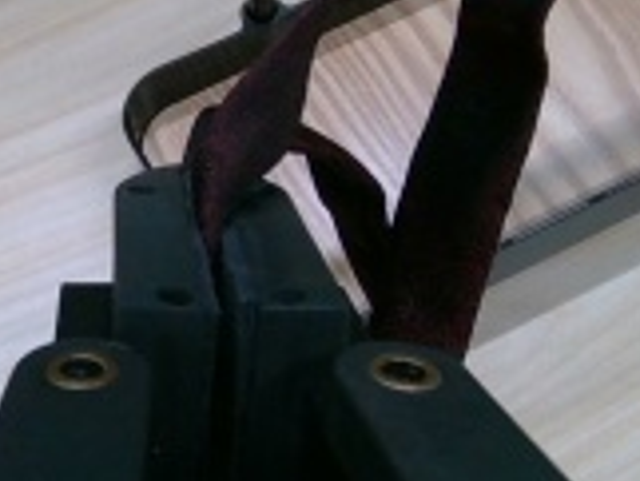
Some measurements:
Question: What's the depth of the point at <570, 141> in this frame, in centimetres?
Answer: It's 27 centimetres away.

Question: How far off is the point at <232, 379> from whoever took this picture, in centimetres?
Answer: I'd say 9 centimetres.

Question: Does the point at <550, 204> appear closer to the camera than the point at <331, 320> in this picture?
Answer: no

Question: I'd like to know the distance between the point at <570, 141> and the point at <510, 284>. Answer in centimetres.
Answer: That's roughly 5 centimetres.

